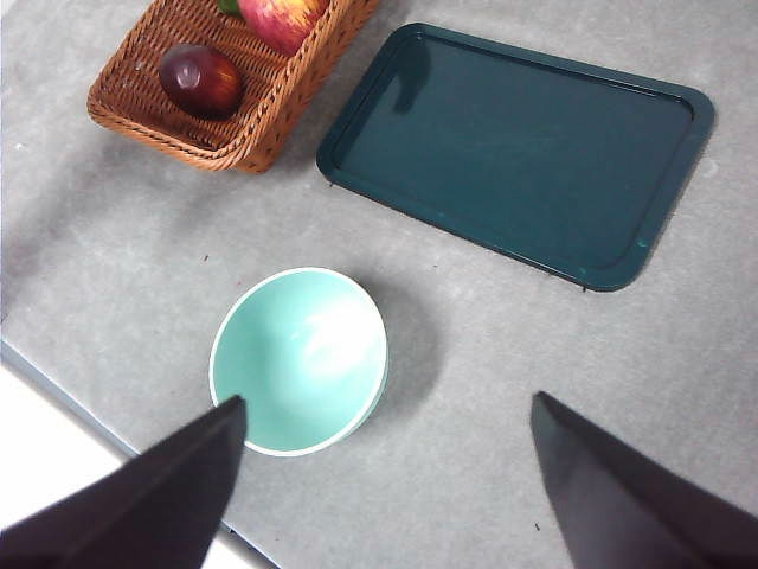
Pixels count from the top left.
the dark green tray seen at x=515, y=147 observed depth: 15.9 inches
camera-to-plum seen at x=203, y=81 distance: 17.8 inches
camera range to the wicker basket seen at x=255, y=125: 15.9 inches
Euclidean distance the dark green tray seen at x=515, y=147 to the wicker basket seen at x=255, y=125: 7.8 inches
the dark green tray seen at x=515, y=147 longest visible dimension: 10.7 inches
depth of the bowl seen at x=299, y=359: 15.4 inches
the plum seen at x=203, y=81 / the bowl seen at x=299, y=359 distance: 9.9 inches
